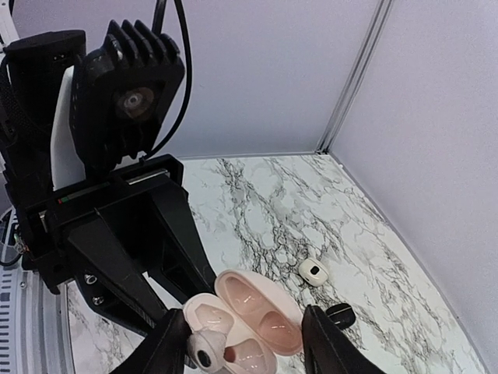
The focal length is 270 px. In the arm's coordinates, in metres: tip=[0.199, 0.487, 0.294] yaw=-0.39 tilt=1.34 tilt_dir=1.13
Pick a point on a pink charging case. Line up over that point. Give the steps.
Pink charging case: pixel (258, 315)
Spot straight below the gripper: (240, 328)
Error right in the image ≈ 0.007 m
Error up in the image ≈ 0.005 m
Image right, in the arm's axes = (cos(yaw), sin(yaw)) = (cos(-0.39), sin(-0.39)) = (0.925, -0.380)
Image up, in the arm's axes = (-sin(yaw), cos(yaw)) = (0.380, 0.925)
Move = error right × image right + error up × image up = 0.007 × (0.925, -0.380) + 0.005 × (0.380, 0.925) = (0.008, 0.002) m
Goal = tip + move = (0.199, 0.487) + (0.008, 0.002) = (0.207, 0.489) m
Distance to move = √(0.008² + 0.002²) = 0.008 m
Lined up already (within 0.02 m)? 0.008 < 0.02, so yes
